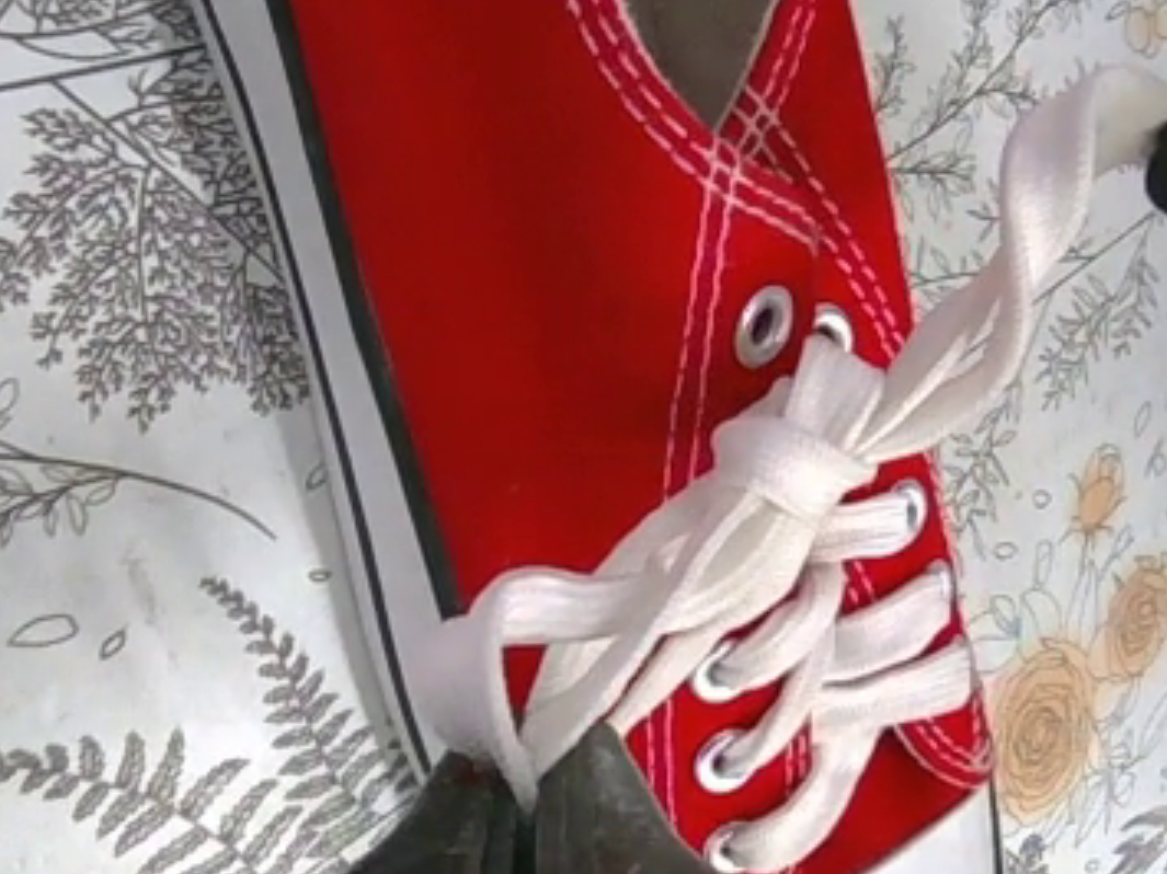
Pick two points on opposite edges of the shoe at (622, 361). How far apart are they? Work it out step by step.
Physical span: about 8.0 cm
Opposite edges: (333, 448), (903, 278)
Span in the image = sqrt((903 - 333)^2 + (448 - 278)^2) = 595 px
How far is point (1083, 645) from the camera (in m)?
0.325
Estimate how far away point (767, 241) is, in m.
0.173
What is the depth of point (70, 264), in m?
0.176
